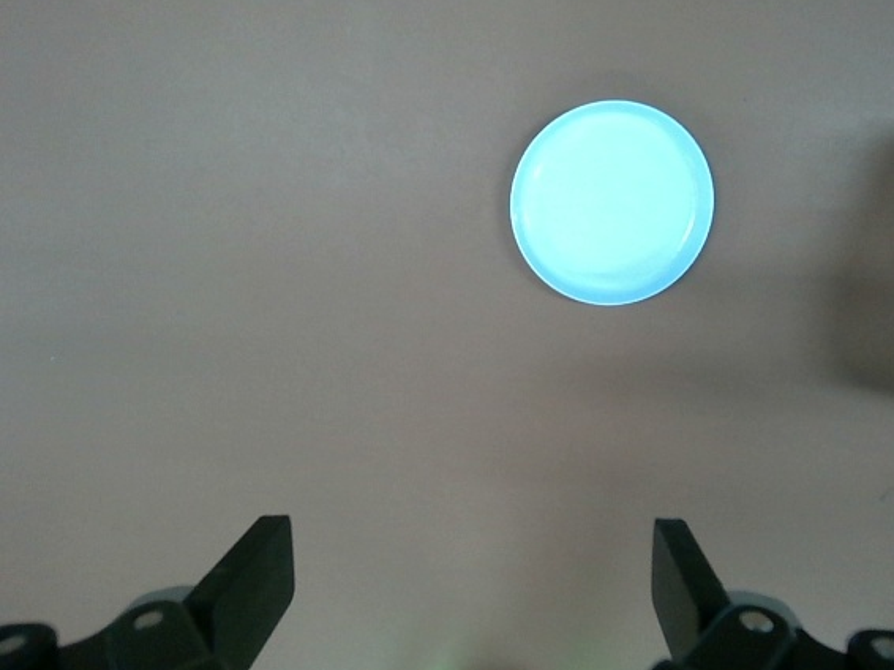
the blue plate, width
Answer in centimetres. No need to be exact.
19
